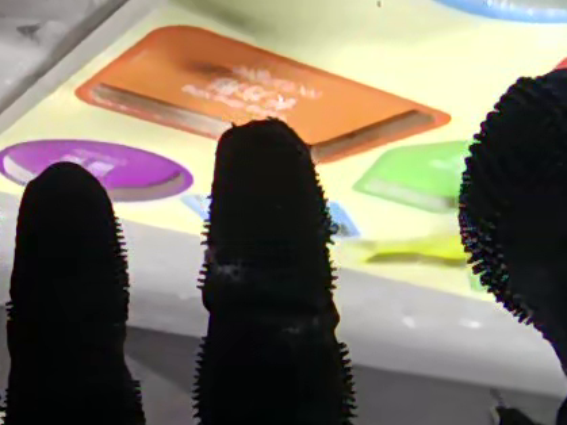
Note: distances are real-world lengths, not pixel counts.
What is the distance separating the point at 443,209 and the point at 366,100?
0.229 ft

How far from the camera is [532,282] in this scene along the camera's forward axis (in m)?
0.077

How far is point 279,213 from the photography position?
0.106m

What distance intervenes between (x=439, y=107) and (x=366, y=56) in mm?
24

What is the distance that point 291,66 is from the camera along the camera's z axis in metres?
0.128

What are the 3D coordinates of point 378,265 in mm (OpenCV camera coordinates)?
(29, 18, 271)

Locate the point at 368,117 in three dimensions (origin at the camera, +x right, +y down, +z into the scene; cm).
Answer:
(1.5, -1.8, 14.8)

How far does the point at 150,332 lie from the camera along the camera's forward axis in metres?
0.558

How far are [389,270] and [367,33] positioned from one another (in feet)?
0.569

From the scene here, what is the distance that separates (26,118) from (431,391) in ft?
2.102

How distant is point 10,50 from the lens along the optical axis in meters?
0.127

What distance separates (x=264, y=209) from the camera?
0.107m

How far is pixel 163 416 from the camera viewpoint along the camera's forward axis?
1.841 ft

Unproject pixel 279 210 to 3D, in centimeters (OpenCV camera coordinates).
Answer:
(-0.1, 0.0, 10.7)

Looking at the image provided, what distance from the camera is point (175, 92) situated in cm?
13.7

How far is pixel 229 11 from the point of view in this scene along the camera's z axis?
0.365ft

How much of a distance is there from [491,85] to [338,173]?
0.052 metres
